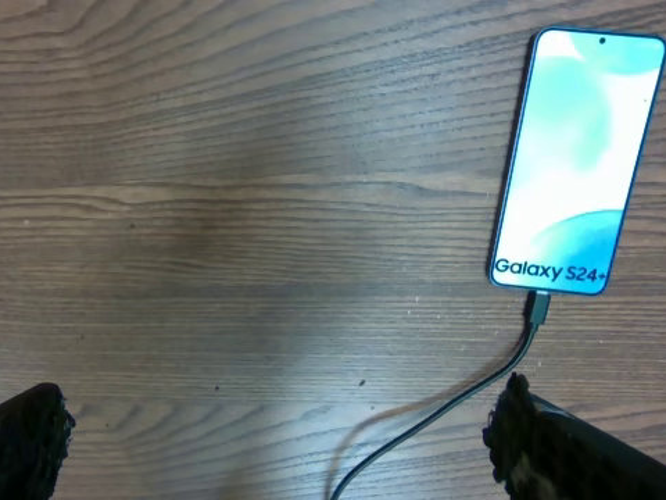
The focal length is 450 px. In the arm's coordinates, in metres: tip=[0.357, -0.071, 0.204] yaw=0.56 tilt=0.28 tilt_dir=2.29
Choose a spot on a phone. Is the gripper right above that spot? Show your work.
Phone: at (595, 68)
Spot straight below the gripper: (300, 245)
Gap right in the image ≈ 0.173 m
Gap up in the image ≈ 0.111 m
Image right, in the arm's axes = (cos(yaw), sin(yaw)) = (cos(0.56), sin(0.56)) = (0.847, 0.531)
Image up, in the arm's axes = (-sin(yaw), cos(yaw)) = (-0.531, 0.847)
Move = gap right * image right + gap up * image up = 0.173 * (0.847, 0.531) + 0.111 * (-0.531, 0.847) = (0.088, 0.186) m
New position = tip + move = (0.357, -0.071) + (0.088, 0.186) = (0.445, 0.115) m
Length of the move = sqrt(0.088^2 + 0.186^2) = 0.206 m
Lined up (within 0.02 m)? 0.206 >= 0.02, so no
